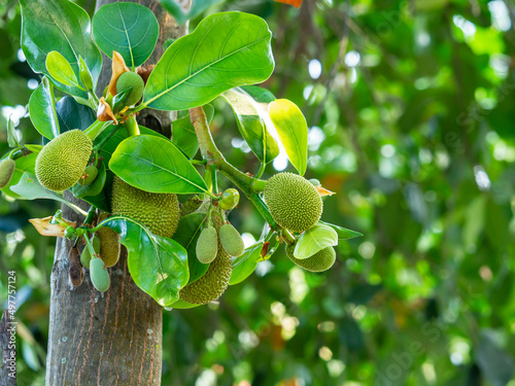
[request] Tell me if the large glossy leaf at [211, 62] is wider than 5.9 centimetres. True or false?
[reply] True.
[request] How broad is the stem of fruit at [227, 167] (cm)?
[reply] 1.4 centimetres.
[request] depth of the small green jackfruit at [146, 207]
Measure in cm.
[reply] 90.9 centimetres.
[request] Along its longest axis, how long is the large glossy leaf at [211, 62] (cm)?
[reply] 16.3 centimetres.
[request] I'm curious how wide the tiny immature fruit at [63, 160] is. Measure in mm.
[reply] 49 millimetres.
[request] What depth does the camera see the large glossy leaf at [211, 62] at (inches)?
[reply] 36.3 inches.
